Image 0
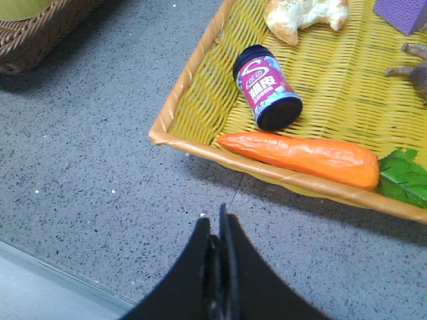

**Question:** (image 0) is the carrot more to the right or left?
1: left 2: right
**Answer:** 2

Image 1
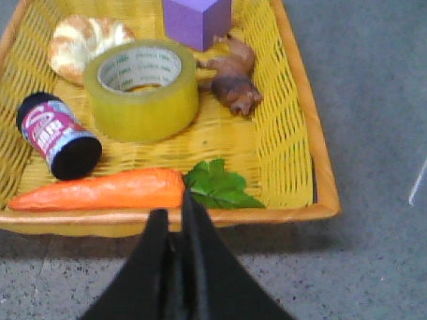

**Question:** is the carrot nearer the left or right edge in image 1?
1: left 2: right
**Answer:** 1

